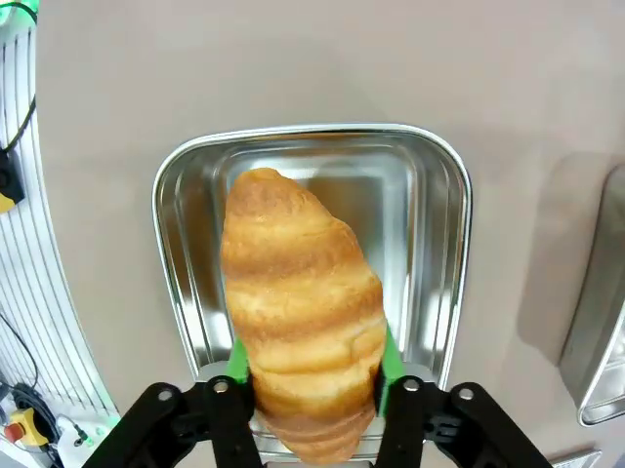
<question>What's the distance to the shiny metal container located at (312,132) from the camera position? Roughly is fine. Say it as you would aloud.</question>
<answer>twelve centimetres</answer>
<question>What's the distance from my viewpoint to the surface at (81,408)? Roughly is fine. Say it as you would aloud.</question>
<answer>forty-eight centimetres</answer>
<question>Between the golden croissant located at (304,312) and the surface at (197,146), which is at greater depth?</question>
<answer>the surface at (197,146)</answer>
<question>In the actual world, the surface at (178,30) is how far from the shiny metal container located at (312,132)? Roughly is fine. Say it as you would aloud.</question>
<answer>eleven centimetres</answer>
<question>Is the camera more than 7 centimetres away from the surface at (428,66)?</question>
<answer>yep</answer>
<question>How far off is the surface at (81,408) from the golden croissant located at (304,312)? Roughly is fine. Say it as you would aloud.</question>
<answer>sixty-two centimetres</answer>
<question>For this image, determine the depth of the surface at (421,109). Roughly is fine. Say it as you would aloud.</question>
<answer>seventeen centimetres</answer>
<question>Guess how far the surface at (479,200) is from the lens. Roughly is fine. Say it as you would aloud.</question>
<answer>eighteen centimetres</answer>
